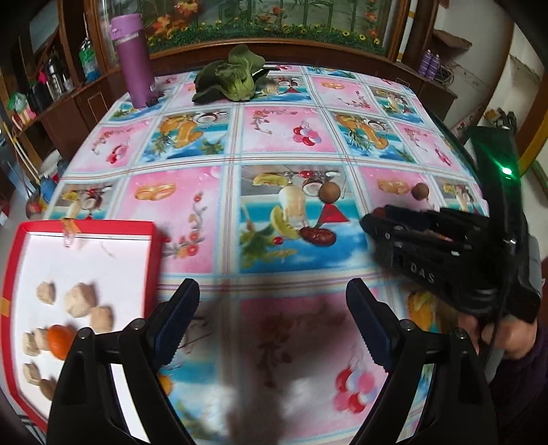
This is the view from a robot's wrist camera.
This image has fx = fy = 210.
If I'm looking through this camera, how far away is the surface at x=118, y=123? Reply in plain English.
It's roughly 28.5 cm from the lens.
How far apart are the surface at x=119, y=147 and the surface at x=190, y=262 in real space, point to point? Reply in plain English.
approx 24.2 cm
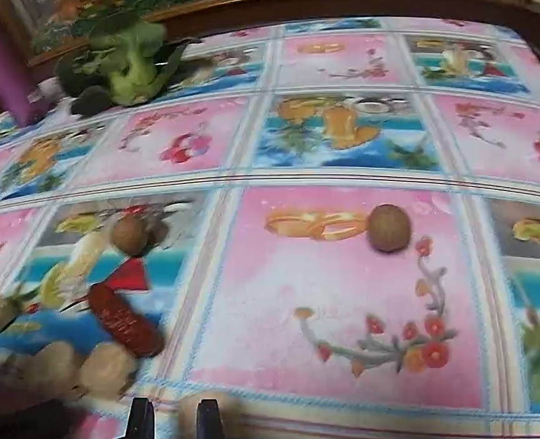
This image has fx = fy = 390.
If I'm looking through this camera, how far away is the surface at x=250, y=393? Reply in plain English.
It's roughly 13.4 cm from the lens.
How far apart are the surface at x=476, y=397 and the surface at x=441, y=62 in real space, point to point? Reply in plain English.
approx 34.4 cm
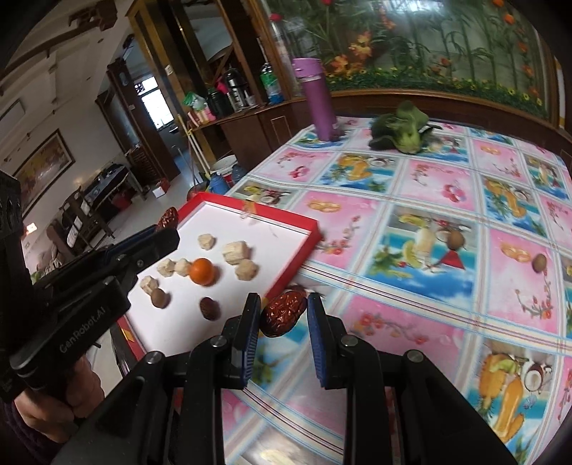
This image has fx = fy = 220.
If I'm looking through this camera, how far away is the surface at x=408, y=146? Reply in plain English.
It's roughly 32.8 cm from the lens.
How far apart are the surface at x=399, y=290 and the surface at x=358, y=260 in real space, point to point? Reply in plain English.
approx 5.8 cm
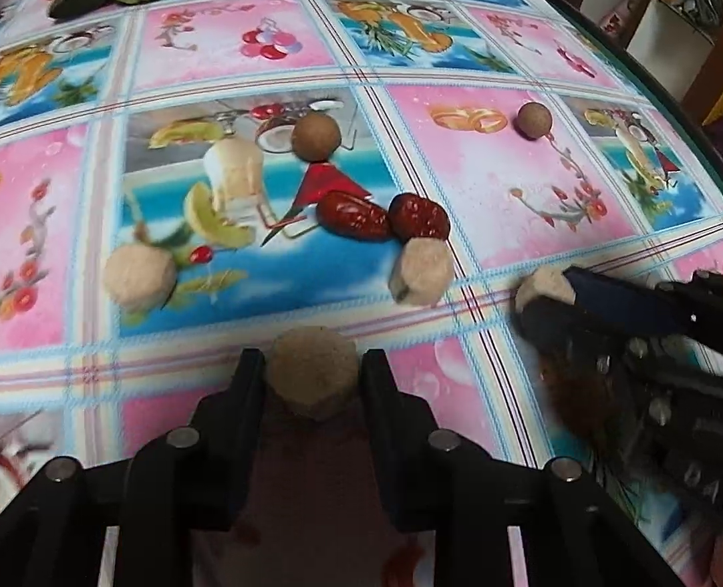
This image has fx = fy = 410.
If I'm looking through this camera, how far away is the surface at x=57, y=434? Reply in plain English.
It's roughly 10.1 cm from the lens.
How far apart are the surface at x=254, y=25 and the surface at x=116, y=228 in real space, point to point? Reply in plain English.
approx 18.1 cm
